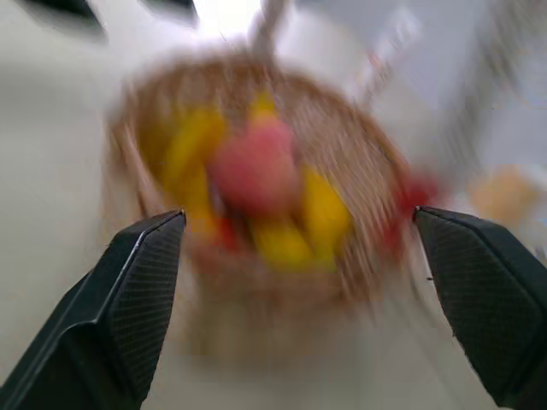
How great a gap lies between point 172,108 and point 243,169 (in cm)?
6.3

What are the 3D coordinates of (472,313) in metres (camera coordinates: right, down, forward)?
(0.045, 0.024, 0.075)

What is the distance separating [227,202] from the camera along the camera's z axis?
0.727ft

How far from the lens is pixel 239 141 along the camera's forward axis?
22.0cm

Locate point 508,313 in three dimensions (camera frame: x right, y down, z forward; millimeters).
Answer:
(46, 21, 63)

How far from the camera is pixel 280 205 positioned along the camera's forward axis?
0.220 metres

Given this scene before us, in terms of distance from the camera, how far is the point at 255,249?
216mm

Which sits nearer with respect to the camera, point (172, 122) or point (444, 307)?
point (444, 307)

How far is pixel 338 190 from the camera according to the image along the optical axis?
0.917ft

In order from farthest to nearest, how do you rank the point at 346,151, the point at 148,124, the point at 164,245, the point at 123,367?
the point at 346,151
the point at 148,124
the point at 164,245
the point at 123,367

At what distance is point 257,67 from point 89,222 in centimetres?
16.0

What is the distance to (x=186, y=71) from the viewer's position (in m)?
0.222

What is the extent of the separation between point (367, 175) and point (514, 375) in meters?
0.204

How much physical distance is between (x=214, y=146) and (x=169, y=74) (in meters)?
0.054

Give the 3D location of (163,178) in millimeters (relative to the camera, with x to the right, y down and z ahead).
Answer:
(-65, -16, 207)

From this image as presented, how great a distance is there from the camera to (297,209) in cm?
23.6

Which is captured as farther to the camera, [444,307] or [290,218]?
[290,218]

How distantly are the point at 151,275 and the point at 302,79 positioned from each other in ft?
0.718

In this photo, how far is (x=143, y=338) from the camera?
0.228ft

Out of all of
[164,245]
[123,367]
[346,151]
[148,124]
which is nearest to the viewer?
[123,367]

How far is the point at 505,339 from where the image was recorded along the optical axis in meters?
0.065

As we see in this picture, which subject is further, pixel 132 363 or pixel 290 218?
pixel 290 218

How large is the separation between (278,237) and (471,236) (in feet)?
0.498
